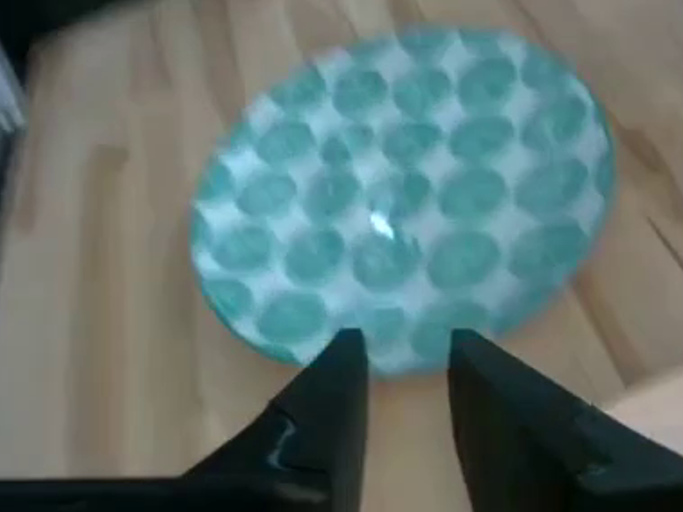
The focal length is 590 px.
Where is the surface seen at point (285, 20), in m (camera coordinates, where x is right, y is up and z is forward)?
(-0.041, 0.174, 0.435)

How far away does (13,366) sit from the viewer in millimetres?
337

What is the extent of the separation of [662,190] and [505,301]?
94 mm

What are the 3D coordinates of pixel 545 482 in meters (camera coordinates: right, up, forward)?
(0.023, -0.025, 0.064)

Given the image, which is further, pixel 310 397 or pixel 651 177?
pixel 651 177

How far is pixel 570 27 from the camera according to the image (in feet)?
1.098

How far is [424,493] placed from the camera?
0.227 metres

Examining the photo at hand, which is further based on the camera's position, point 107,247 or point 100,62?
point 100,62

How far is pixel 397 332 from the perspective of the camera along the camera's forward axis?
0.256 m

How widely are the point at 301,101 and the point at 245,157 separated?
4.9 centimetres

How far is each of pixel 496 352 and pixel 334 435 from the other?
0.037 m

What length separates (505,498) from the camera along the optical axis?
0.076 metres

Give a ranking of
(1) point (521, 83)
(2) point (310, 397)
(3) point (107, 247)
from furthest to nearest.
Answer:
(3) point (107, 247), (1) point (521, 83), (2) point (310, 397)

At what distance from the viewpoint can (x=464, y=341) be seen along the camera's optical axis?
3.92 inches

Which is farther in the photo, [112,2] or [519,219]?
[112,2]

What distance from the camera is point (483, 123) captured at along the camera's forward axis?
0.303m

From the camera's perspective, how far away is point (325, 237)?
0.984 feet

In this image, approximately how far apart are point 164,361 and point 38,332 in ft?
0.308

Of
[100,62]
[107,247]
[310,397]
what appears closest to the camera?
[310,397]

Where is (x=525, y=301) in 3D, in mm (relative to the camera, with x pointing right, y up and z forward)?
(75, -19, 236)

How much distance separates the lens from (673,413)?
0.662ft

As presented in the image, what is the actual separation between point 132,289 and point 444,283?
7.12 inches

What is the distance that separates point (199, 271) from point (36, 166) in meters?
0.221
